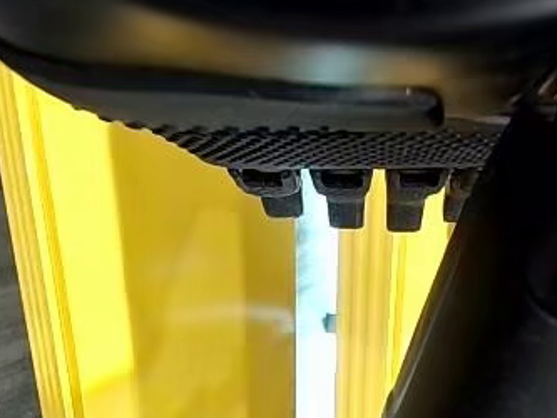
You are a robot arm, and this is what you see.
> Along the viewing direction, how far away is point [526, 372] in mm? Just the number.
69
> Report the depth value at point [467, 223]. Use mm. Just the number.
73
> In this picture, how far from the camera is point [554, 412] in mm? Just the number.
68
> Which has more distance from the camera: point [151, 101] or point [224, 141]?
point [224, 141]
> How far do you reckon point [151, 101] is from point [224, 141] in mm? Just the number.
22
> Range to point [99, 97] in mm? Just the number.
76
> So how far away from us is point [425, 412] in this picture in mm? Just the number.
80
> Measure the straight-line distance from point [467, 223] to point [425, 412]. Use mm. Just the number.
33
